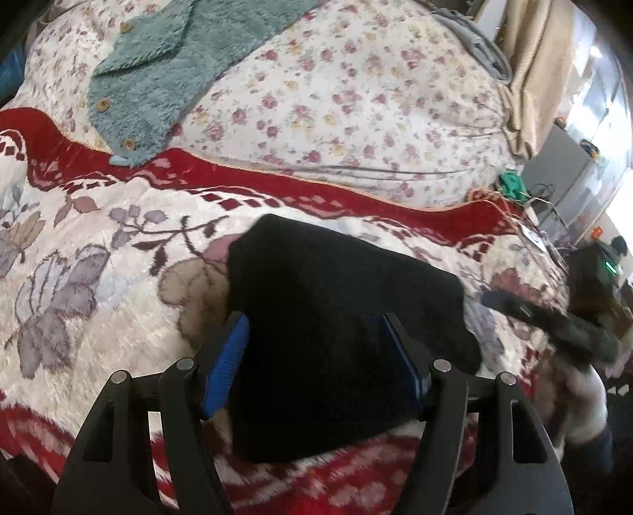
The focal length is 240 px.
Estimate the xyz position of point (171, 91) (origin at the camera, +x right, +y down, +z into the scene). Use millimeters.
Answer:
(-241, -283, 286)

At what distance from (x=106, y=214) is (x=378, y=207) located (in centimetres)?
46.0

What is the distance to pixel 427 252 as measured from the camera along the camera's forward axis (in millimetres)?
395

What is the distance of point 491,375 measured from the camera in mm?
248

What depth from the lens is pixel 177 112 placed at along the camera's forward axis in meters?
0.31

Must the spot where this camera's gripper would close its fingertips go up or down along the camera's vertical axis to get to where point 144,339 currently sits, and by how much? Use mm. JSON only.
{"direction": "down", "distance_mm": 27}

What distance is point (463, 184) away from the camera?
0.56 meters

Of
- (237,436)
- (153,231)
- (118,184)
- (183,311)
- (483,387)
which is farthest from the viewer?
(118,184)

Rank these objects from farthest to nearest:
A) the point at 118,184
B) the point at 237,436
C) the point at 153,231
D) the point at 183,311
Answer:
the point at 118,184, the point at 153,231, the point at 183,311, the point at 237,436

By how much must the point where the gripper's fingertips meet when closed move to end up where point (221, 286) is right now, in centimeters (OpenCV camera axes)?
(-8.1, -1.0, 7.4)

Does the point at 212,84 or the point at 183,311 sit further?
the point at 212,84

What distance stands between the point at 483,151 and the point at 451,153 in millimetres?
159

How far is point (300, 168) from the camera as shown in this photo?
43.8 centimetres

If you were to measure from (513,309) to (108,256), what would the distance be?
1.195 ft

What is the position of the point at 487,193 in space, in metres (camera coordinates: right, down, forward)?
(0.513, -0.191, 0.565)

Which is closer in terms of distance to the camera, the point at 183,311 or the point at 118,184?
the point at 183,311

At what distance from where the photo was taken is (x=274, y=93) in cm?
37.1

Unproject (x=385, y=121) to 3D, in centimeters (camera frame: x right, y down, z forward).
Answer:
(15.9, -30.4, 46.0)

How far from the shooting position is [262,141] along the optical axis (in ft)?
1.30

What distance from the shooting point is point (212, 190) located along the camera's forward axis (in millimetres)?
314

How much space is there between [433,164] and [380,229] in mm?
292

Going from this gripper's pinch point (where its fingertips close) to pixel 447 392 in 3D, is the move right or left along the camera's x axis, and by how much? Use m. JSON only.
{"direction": "right", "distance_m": 0.042}

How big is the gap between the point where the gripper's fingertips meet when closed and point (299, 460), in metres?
0.11

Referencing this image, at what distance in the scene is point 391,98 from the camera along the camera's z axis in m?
0.45

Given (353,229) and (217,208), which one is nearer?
(217,208)

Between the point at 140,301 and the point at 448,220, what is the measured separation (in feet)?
2.12

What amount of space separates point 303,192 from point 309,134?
0.395ft
